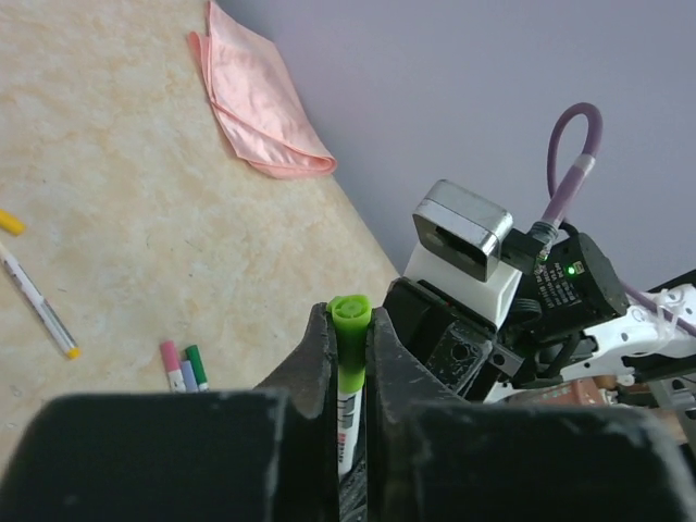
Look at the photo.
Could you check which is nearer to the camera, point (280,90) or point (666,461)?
Point (666,461)

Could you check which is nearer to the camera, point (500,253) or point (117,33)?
Point (500,253)

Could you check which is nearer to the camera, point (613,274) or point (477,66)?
Point (613,274)

